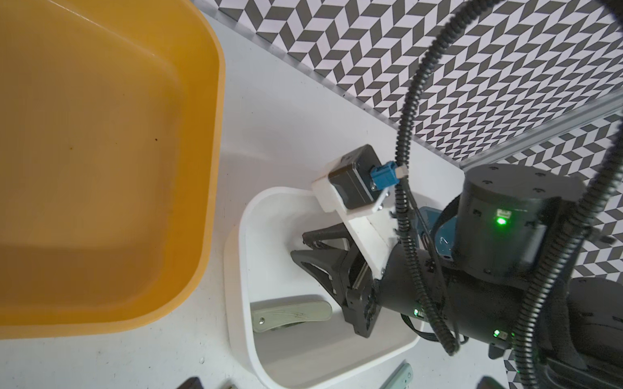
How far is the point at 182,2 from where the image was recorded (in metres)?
0.246

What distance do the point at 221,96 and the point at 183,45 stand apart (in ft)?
0.223

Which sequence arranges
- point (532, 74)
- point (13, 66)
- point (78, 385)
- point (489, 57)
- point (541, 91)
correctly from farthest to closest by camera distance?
1. point (541, 91)
2. point (532, 74)
3. point (489, 57)
4. point (13, 66)
5. point (78, 385)

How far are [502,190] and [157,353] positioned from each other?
0.269 meters

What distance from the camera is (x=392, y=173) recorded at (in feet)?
0.600

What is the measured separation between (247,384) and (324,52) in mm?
429

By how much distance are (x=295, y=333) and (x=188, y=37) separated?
28.3cm

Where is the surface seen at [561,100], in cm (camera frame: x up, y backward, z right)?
(19.3, -59.4, 54.9)

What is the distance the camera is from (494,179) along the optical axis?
170 mm

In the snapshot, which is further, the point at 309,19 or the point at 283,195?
the point at 309,19

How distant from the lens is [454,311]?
0.632 feet

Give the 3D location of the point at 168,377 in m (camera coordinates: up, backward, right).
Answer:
(-0.135, -0.206, -0.112)

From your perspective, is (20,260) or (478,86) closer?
(20,260)

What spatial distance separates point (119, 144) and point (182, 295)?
141 mm

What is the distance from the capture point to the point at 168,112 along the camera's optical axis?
0.905ft

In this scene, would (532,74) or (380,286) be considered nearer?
(380,286)

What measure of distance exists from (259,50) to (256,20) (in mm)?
40

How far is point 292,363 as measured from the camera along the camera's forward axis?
10.56 inches

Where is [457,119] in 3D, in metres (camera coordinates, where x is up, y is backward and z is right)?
(0.155, -0.621, 0.333)

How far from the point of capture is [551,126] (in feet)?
2.173

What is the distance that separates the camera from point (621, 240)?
53.6cm

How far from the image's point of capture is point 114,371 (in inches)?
7.48

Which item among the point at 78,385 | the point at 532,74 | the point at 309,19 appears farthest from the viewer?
the point at 532,74
